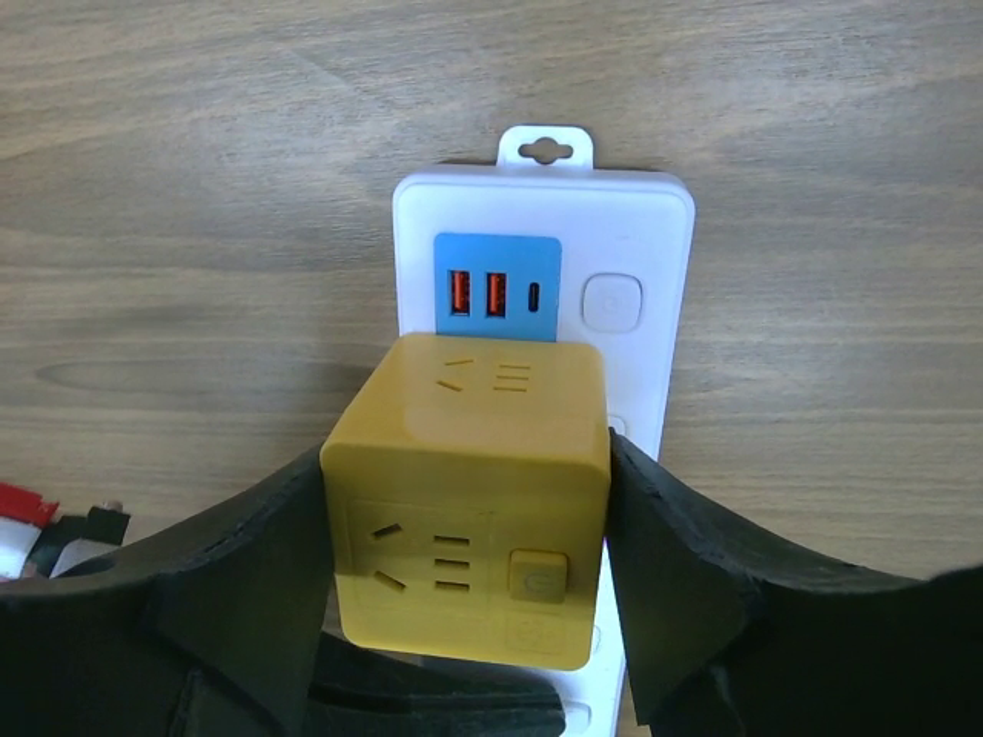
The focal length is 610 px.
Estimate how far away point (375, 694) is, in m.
0.18
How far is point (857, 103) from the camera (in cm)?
15.8
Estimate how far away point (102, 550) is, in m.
0.13
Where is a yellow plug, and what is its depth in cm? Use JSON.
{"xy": [466, 461], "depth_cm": 11.6}
